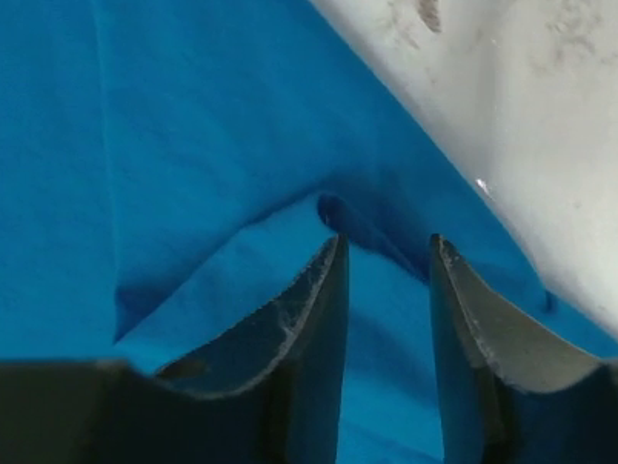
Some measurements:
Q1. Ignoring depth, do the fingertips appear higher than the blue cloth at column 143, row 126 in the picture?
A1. No

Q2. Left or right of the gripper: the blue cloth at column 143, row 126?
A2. Left

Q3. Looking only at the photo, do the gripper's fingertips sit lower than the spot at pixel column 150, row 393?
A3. No

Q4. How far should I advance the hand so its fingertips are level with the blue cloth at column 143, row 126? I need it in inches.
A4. 1.6 inches

